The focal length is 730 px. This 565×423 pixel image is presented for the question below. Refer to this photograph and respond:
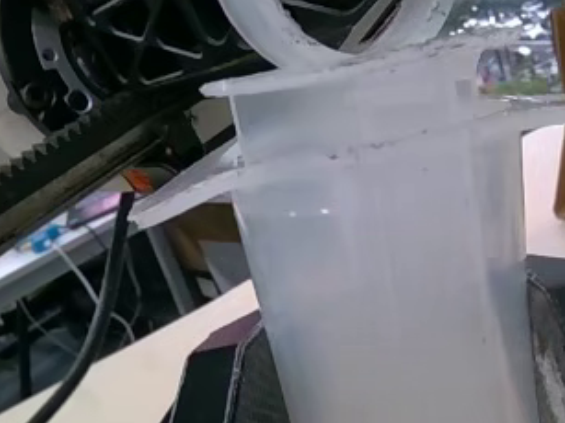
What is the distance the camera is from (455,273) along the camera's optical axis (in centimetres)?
8.2

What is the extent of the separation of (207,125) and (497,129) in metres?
0.060

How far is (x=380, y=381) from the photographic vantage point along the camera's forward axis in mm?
84

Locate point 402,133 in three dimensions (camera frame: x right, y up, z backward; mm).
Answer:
(13, 9, -81)

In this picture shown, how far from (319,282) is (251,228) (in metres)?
0.010

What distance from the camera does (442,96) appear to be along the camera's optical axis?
0.081 meters

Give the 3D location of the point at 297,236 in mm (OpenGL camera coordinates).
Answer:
(2, -3, -84)

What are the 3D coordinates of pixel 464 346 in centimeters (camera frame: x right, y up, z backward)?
(2.1, -1.6, -8.3)

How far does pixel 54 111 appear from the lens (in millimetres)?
146

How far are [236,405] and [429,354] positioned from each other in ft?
0.077

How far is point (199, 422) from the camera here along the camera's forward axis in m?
0.073

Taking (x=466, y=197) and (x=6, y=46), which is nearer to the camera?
(x=466, y=197)

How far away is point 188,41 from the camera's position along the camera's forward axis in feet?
0.395

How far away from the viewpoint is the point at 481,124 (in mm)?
81

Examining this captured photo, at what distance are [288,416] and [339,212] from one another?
0.029 metres

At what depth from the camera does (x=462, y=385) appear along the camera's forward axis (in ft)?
0.275

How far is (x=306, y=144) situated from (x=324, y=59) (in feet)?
0.036

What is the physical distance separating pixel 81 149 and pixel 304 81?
0.164ft

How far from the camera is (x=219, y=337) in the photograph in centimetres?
9.2
